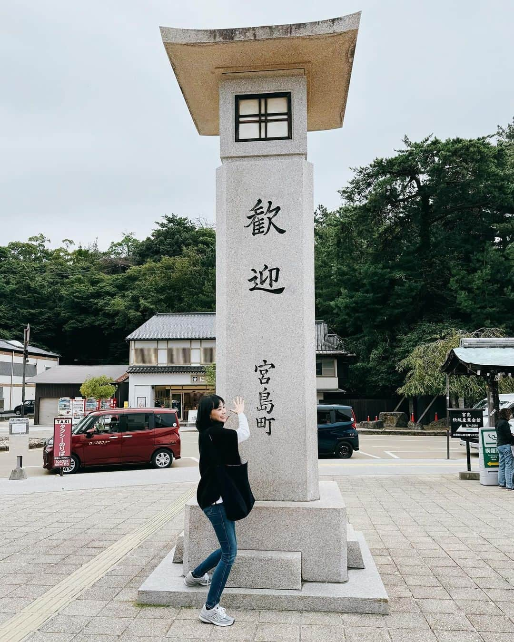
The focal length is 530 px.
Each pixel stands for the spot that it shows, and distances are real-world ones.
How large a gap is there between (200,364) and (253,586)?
3165 cm

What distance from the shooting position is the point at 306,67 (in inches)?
213

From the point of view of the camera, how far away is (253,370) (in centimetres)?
503

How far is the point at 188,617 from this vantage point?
4129mm

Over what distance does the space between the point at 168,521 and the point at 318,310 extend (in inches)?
1281

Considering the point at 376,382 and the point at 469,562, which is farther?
the point at 376,382

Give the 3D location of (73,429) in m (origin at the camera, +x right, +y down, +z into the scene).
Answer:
(-4.94, 2.91, 14.16)

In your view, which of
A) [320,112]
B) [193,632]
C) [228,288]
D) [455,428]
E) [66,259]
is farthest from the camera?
[66,259]

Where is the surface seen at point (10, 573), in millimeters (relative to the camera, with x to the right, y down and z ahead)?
(-2461, 2523, 5270)

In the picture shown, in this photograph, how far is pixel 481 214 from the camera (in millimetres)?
33000

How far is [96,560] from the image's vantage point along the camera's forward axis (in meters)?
5.72

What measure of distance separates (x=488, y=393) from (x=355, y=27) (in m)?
10.1

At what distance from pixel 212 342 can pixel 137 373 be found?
18.0 ft

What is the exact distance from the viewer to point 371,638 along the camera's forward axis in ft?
12.3

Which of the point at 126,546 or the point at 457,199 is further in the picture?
the point at 457,199

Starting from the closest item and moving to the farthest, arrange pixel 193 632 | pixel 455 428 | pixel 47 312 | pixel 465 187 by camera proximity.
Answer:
pixel 193 632 < pixel 455 428 < pixel 465 187 < pixel 47 312

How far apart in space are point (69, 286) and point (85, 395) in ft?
78.5

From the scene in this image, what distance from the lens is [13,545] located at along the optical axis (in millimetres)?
6348

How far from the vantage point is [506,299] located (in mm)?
29938

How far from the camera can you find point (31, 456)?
17141 millimetres

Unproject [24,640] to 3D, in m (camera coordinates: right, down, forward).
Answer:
(-1.65, 2.27, 3.75)

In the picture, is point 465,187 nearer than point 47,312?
Yes

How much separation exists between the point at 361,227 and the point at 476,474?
24.1m
